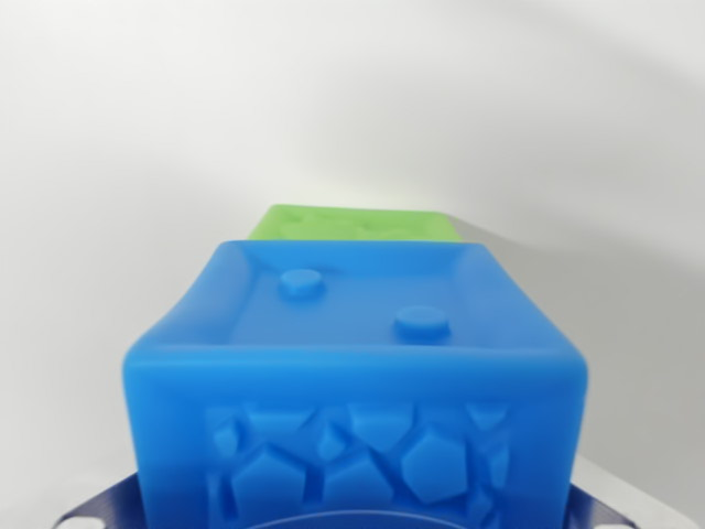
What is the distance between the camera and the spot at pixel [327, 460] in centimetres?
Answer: approximately 7.3 cm
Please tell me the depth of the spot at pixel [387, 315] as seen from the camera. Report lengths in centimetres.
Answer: approximately 8.4 cm
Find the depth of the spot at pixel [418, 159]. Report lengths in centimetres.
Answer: approximately 16.2 cm
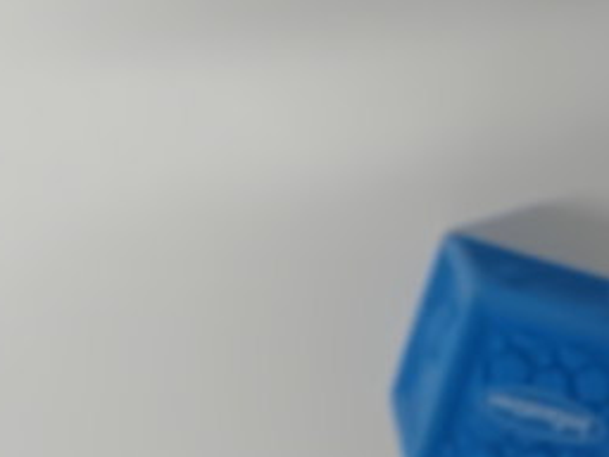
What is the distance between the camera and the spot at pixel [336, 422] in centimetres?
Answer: approximately 35.0 cm
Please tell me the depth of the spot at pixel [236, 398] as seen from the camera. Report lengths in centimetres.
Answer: approximately 34.9 cm
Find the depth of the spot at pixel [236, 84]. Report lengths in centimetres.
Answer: approximately 32.5 cm
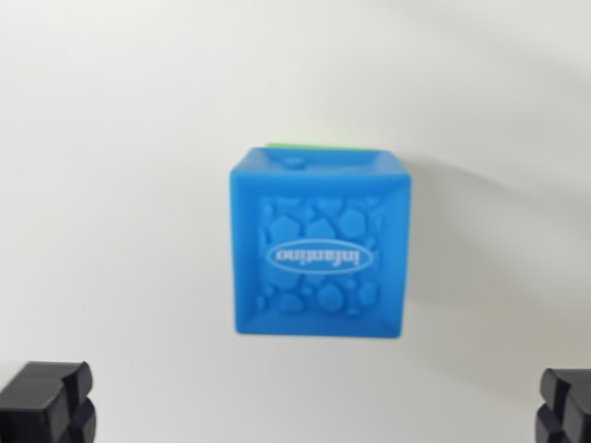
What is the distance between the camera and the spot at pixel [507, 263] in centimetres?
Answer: approximately 27.0 cm
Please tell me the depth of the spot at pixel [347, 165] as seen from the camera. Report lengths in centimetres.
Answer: approximately 19.0 cm
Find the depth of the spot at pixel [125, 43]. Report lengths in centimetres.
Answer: approximately 25.5 cm
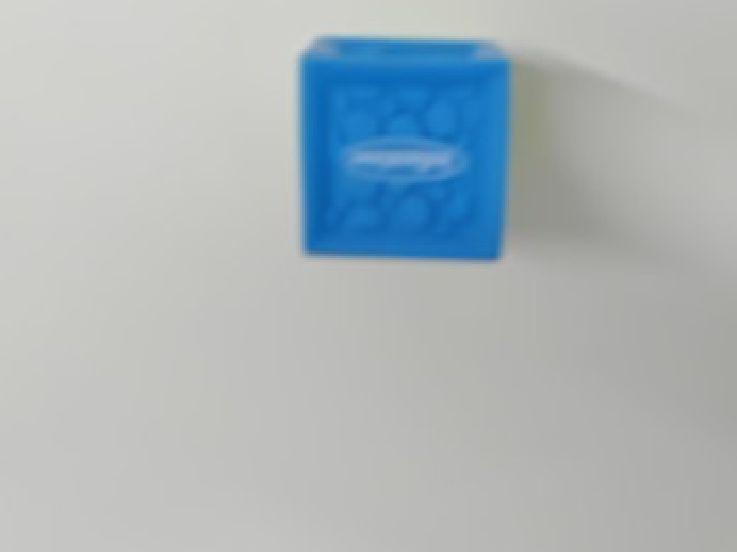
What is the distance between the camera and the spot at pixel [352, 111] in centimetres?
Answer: approximately 27.3 cm
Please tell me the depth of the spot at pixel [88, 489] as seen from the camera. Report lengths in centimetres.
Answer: approximately 42.3 cm
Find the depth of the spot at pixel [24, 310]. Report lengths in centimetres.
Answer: approximately 40.2 cm
